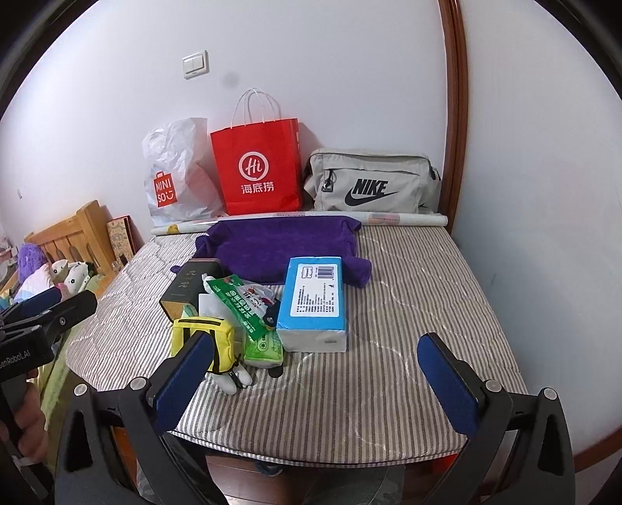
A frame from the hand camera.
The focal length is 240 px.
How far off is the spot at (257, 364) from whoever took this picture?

11.6 inches or so.

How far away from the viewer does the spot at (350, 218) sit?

Roughly 22.3 inches from the viewpoint.

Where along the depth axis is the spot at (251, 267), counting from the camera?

About 17.2 inches.

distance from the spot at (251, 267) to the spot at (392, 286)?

Just about 10.5 inches.

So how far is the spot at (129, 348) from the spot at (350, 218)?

It's about 22.0 inches.

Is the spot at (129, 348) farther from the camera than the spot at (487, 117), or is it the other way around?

Probably the spot at (487, 117).

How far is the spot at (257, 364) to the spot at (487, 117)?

Just about 30.3 inches.

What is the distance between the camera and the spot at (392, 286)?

17.0 inches or so.

